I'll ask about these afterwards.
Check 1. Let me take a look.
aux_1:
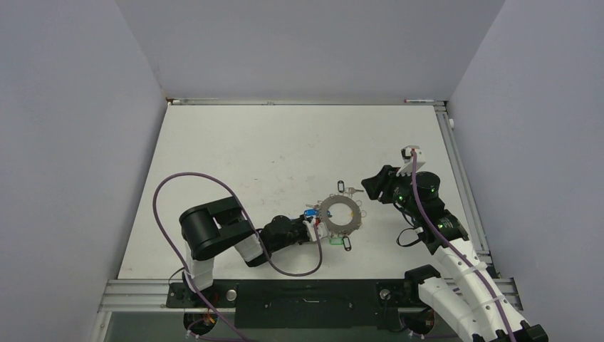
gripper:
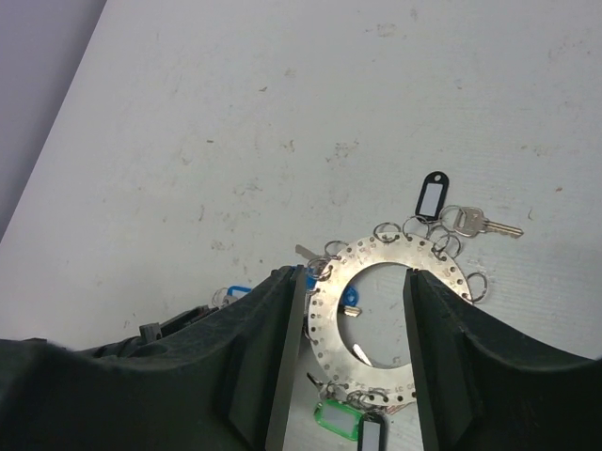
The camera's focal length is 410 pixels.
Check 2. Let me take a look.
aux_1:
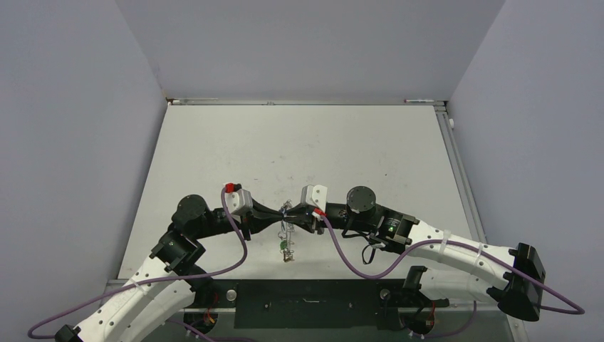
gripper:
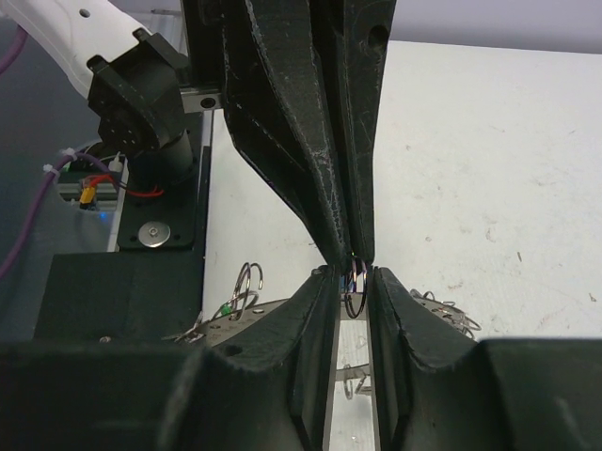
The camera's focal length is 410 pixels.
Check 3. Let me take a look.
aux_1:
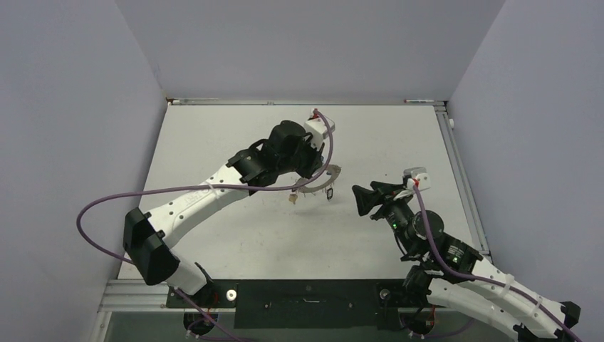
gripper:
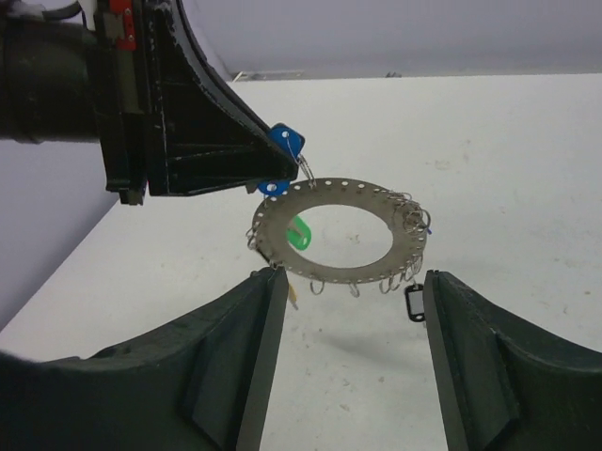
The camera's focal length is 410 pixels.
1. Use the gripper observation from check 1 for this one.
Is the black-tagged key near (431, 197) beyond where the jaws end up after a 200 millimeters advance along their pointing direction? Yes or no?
No.
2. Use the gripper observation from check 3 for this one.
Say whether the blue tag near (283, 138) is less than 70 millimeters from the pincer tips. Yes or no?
No.
